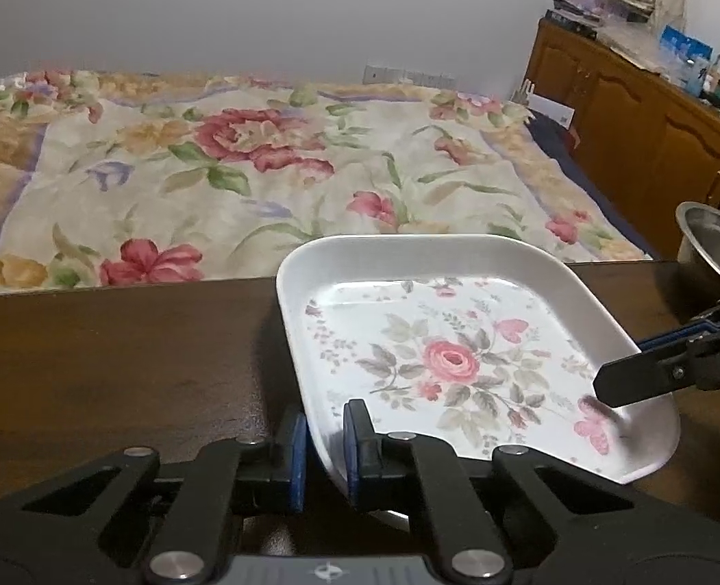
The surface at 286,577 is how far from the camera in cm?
It's roughly 6 cm from the lens.
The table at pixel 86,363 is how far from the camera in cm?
It's roughly 19 cm from the lens.
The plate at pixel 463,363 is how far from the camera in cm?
It's roughly 21 cm from the lens.
